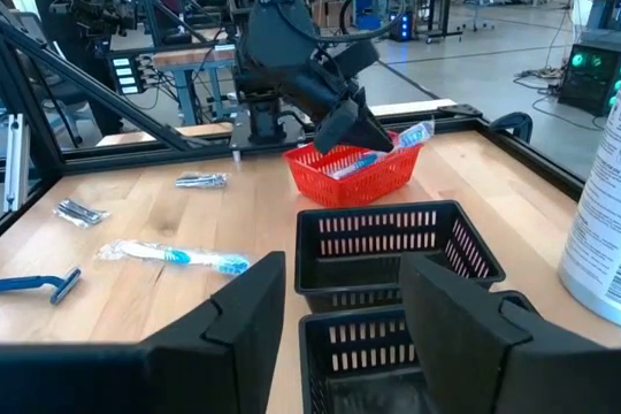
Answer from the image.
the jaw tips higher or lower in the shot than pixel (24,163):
lower
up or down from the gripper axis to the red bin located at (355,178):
down
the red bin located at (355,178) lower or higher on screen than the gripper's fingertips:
higher
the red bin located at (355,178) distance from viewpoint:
43.7 centimeters
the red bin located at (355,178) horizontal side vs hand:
right
